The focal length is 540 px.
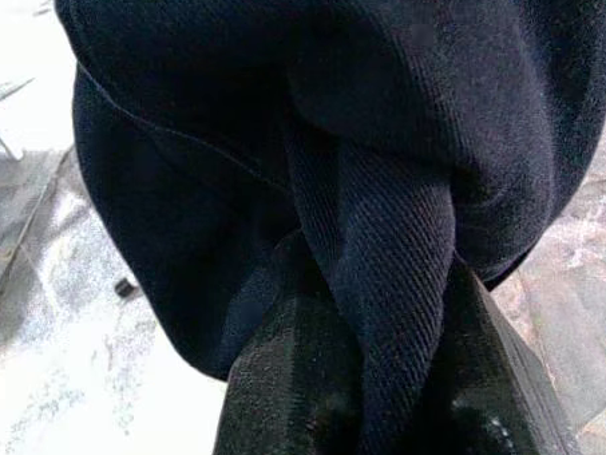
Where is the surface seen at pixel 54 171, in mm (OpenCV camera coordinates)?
(-533, -120, 1187)

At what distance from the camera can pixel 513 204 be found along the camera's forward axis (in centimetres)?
8.0

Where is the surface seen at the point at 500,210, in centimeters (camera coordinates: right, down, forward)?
(2.9, -0.3, 7.8)

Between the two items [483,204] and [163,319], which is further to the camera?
[163,319]

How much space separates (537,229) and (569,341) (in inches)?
34.59

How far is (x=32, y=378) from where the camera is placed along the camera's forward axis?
0.878 m

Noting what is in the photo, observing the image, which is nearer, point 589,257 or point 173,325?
point 173,325

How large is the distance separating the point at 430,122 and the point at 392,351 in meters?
0.025

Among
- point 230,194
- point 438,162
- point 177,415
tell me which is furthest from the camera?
point 177,415

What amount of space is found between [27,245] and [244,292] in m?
1.080

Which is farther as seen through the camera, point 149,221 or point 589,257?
point 589,257

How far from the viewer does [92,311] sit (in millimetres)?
954

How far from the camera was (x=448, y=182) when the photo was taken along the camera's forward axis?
0.062 m

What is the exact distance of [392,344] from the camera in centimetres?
5.8

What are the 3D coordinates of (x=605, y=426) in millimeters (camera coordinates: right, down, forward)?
(440, 290, 772)

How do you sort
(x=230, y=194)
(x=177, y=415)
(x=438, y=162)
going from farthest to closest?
(x=177, y=415), (x=230, y=194), (x=438, y=162)

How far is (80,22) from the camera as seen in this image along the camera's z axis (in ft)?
0.204

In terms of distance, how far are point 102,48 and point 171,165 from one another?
0.041 metres

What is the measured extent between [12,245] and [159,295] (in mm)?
1082

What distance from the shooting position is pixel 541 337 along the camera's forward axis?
2.843 ft

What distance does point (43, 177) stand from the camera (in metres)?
1.179

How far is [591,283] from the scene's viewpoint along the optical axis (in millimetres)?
932

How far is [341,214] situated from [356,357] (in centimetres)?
1.7
